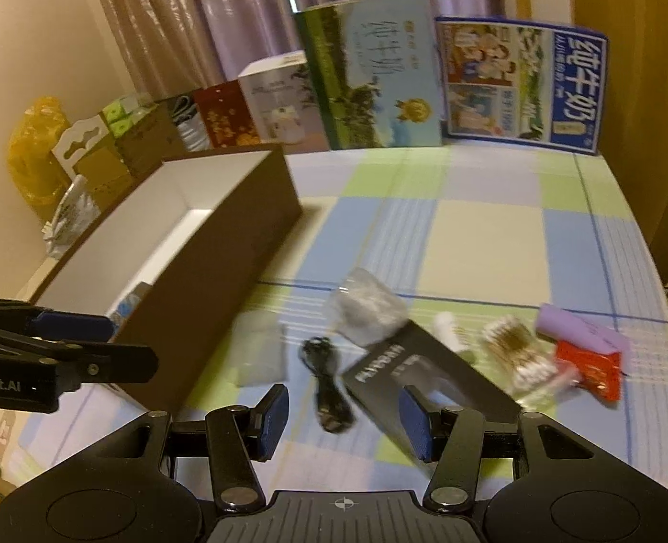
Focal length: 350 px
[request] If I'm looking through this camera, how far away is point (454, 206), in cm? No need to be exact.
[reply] 45 cm
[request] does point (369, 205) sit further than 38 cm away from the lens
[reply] yep
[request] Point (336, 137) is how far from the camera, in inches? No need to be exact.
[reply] 24 in
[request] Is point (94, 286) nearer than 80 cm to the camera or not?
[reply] yep
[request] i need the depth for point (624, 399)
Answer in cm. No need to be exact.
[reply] 23 cm
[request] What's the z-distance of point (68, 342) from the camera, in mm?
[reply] 122 mm
